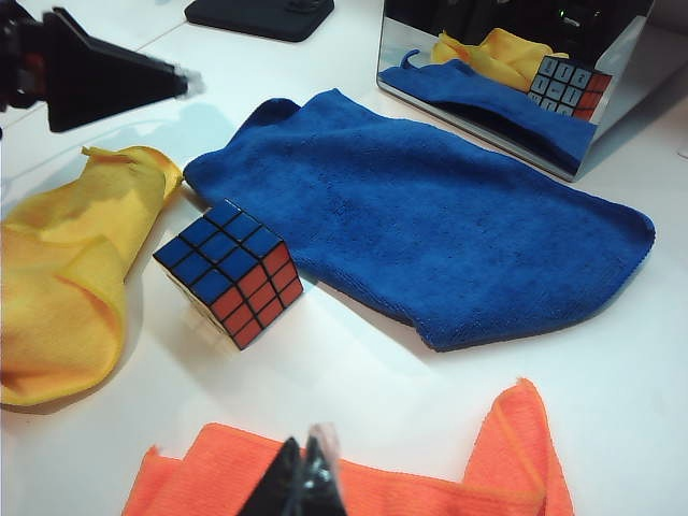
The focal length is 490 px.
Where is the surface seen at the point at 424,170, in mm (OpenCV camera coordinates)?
(55, -64, 365)

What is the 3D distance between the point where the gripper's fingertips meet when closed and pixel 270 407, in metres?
0.200

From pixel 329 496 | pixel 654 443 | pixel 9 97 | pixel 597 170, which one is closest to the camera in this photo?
pixel 329 496

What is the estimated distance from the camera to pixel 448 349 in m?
0.292

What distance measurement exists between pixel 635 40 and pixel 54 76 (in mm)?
335

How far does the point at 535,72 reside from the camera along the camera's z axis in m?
0.345

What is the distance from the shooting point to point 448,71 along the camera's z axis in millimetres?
395

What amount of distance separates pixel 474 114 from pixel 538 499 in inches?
11.47

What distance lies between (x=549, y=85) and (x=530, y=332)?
6.84 inches

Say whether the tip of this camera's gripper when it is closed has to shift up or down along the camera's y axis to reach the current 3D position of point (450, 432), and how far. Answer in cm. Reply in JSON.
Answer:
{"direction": "down", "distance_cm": 5.8}

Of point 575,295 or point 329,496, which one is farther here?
point 575,295

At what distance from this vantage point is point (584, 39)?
1.025 feet

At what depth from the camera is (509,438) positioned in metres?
0.236

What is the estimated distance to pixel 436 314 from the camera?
0.932 ft

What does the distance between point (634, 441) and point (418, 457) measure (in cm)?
11.0

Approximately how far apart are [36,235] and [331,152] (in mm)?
225

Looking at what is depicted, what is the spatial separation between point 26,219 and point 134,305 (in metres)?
0.120

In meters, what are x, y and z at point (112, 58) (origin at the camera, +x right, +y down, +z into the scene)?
(-0.139, -0.116, 0.287)

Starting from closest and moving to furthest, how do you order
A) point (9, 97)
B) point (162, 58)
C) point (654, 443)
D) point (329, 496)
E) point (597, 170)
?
point (329, 496) < point (654, 443) < point (9, 97) < point (597, 170) < point (162, 58)

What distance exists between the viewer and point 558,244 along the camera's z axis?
31.3 cm

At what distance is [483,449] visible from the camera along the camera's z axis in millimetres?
239

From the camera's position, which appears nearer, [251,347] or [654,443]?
[654,443]

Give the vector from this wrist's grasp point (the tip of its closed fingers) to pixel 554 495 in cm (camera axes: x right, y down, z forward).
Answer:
(10.5, 7.5, 13.5)

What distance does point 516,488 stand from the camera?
0.215 metres

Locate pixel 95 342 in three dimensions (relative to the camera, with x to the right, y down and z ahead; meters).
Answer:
(-0.159, 0.054, 0.306)

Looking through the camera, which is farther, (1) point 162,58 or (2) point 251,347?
(1) point 162,58

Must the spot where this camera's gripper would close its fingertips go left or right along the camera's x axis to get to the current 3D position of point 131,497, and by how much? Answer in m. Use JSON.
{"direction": "left", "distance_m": 0.108}
